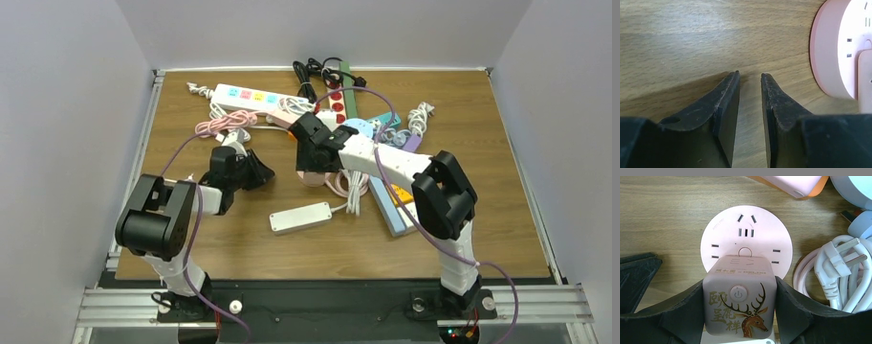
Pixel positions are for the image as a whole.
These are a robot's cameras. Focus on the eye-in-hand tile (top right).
(1) Tell me how much farther the gripper must advance to line up with the round pink socket at (850, 43). In cm, please. A rough figure will do. Answer in a sentence.
Solution: The forward offset of the round pink socket at (850, 43) from the gripper's fingertips along the gripper's axis is 4 centimetres.
(2) What left-right shift would put the TCP in line with the round pink socket at (850, 43) in cm? A rough figure will do. Answer in a sentence.
Solution: Compared with the fingertips, the round pink socket at (850, 43) sits off to the side by 8 centimetres right.
